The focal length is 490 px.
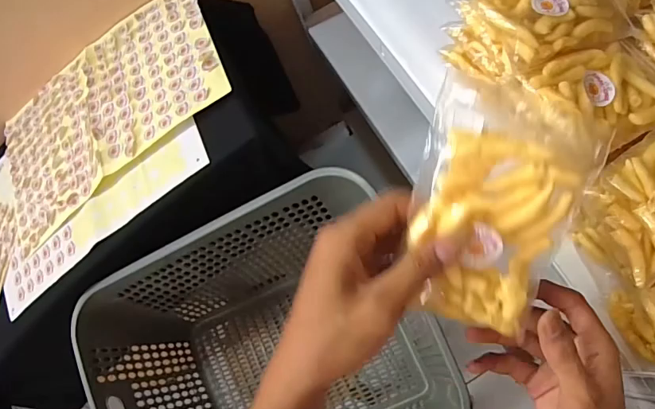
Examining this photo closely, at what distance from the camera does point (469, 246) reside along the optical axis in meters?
0.270

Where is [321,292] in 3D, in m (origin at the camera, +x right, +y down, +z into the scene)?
(-0.004, 0.047, 0.267)

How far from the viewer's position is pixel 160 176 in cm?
72.3

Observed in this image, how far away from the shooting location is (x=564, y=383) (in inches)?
10.01

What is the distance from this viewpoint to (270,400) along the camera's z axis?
276 mm

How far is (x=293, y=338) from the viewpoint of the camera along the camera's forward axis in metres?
0.271

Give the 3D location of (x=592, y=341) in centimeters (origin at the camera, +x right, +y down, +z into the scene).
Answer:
(17.0, 9.1, 27.8)

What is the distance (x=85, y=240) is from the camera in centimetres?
73.6

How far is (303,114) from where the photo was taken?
141.6cm

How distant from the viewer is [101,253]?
72.4 centimetres

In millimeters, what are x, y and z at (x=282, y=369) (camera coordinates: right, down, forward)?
(-29, 93, 273)

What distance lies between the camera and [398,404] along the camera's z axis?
903 mm
